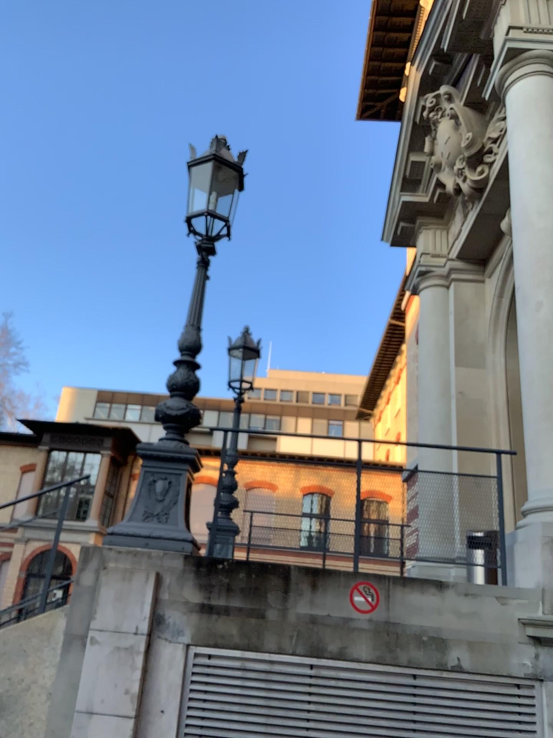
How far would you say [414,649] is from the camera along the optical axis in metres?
3.98

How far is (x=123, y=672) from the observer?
151 inches

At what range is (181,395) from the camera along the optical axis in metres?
4.93

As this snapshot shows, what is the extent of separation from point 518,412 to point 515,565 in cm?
122

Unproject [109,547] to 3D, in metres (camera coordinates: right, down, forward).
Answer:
(-1.13, 1.27, 4.22)

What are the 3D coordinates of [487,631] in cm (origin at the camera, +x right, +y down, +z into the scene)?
(137, 175, 399)

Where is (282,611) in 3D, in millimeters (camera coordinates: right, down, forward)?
(45, 1637, 4047)

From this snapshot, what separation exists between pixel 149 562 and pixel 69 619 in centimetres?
61

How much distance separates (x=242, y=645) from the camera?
3.99m

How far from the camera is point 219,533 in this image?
15.2 feet

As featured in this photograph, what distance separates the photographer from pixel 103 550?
4188mm

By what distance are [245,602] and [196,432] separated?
1421 millimetres

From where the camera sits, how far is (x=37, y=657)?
4.08m

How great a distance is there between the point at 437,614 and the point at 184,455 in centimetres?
211

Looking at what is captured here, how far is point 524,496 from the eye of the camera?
15.5ft

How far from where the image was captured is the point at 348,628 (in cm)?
402
